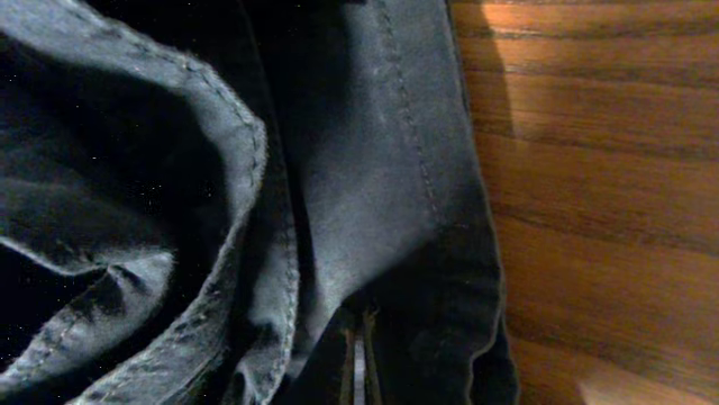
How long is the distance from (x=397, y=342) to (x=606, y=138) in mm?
56

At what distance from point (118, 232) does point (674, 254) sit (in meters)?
0.117

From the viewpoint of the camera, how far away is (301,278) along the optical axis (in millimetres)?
97

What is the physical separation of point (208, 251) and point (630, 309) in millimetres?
100

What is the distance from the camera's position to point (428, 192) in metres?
0.078

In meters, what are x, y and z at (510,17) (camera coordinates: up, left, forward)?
(0.034, -0.029, 0.068)

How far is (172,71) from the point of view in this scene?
0.269ft

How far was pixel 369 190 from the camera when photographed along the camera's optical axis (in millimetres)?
84

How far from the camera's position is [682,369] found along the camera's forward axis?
6.8cm

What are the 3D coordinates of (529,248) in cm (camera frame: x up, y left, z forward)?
(-1.0, -3.6, 7.5)

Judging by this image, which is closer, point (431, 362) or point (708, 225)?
point (708, 225)

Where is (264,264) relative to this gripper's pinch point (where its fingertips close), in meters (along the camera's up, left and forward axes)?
(0.018, 0.024, 0.003)

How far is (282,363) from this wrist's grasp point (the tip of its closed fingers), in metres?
0.024

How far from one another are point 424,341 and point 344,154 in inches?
1.85

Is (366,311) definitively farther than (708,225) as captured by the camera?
Yes

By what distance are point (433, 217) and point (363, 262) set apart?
0.84 inches

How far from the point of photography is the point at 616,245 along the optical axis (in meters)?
0.068

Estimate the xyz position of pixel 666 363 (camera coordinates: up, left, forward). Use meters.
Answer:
(-0.031, -0.059, 0.069)

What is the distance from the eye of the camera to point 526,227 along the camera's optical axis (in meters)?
0.075

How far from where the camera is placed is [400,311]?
0.288ft

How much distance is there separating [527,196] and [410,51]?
0.037 m

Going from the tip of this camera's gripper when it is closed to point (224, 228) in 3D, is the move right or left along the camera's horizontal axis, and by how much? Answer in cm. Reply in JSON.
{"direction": "left", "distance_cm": 3.6}

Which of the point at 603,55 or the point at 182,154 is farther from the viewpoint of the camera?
the point at 182,154

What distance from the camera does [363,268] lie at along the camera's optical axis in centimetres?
8.9
